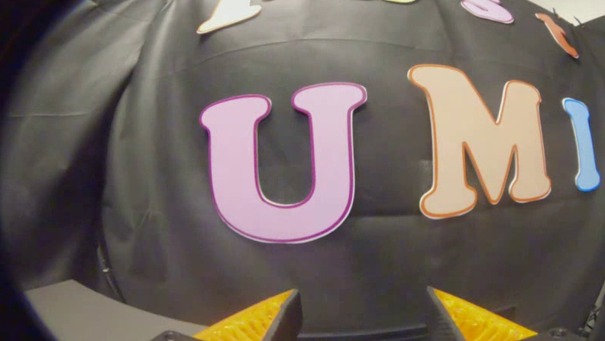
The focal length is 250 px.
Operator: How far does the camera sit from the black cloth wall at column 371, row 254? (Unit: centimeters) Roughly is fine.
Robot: 40
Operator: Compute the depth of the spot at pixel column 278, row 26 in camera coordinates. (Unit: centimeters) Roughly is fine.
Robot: 48
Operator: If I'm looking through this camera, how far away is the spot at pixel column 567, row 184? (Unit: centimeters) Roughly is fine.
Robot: 33
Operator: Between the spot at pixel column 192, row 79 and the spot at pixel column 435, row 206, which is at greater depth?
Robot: spot at pixel column 192, row 79
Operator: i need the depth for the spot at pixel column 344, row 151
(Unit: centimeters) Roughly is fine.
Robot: 42
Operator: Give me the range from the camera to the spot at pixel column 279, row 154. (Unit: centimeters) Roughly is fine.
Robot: 45
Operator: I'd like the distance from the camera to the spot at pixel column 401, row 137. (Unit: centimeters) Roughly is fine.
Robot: 40
